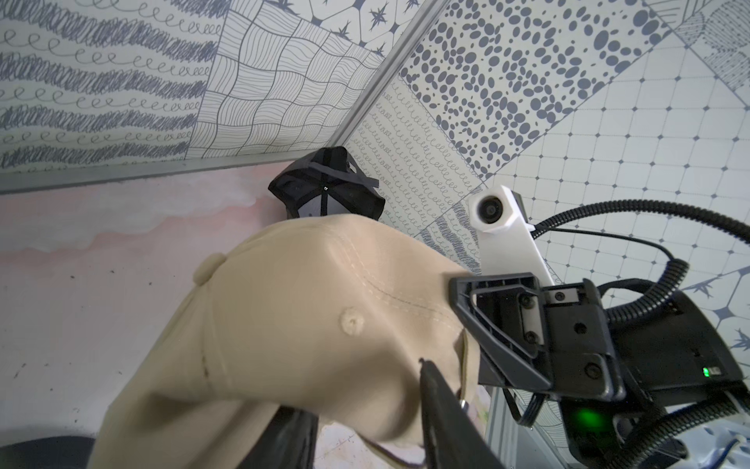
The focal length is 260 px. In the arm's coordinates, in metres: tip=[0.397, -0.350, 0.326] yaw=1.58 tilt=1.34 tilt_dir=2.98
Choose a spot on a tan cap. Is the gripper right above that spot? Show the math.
Tan cap: pixel (337, 350)
Where the gripper would land: (370, 377)
Offset right in the picture ~ -0.019 m
Offset up in the picture ~ 0.001 m
Picture right, in the arm's axes = (cos(yaw), sin(yaw)) = (cos(1.58), sin(1.58)) = (-0.009, 1.000)
Picture up, in the arm's axes = (-sin(yaw), cos(yaw)) = (-1.000, -0.009)
Move = offset right * picture right + offset up * picture up = -0.019 * (-0.009, 1.000) + 0.001 * (-1.000, -0.009) = (-0.001, -0.019) m
Target = tip + move = (0.397, -0.350) + (-0.001, -0.019) = (0.396, -0.369) m
Length of the move = sqrt((-0.001)**2 + (-0.019)**2) = 0.019 m
Lined up (within 0.02 m)? 0.019 < 0.02, so yes
